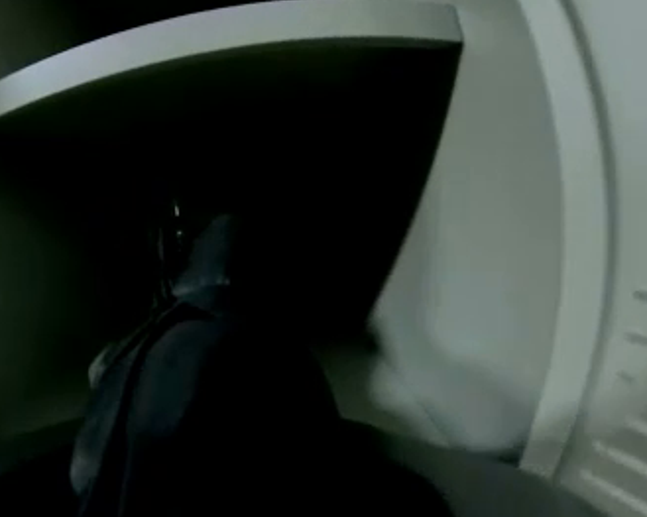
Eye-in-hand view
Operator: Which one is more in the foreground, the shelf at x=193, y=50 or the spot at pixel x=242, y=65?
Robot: The shelf at x=193, y=50 is the nearer one.
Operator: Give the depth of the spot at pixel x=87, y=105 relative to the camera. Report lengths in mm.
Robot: Around 107mm.
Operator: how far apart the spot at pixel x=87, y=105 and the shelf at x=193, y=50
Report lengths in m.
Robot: I get 0.067m.
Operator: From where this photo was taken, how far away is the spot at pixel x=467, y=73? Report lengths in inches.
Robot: Roughly 4.8in.
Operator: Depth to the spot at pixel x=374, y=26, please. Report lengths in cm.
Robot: Its depth is about 10.7cm.
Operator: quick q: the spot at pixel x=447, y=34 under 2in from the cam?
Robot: No.
